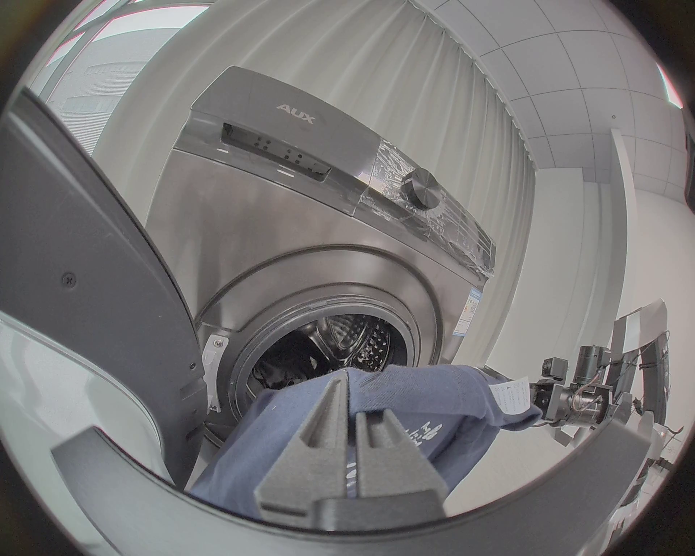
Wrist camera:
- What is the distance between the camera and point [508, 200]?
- 133.9 cm
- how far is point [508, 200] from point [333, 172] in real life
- 202.1 cm
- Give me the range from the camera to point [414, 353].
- 32.3 cm
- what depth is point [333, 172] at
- 18.5 cm
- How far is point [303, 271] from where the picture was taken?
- 21.1 cm
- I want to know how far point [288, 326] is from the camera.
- 21.3 cm
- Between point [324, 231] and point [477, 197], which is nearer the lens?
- point [324, 231]
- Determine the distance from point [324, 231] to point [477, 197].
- 140.1 cm
